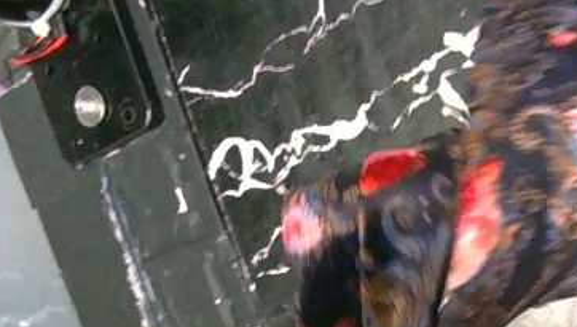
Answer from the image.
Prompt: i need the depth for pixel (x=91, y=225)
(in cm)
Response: about 39.7 cm

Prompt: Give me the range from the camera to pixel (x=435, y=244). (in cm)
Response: about 10.7 cm

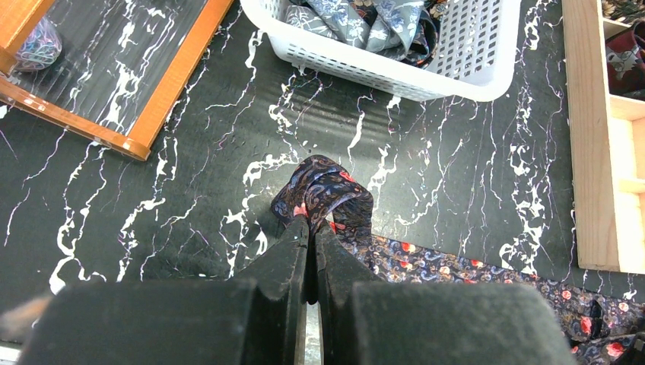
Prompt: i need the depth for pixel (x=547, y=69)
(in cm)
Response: about 46.5 cm

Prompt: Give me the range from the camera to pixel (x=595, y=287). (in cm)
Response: about 42.4 cm

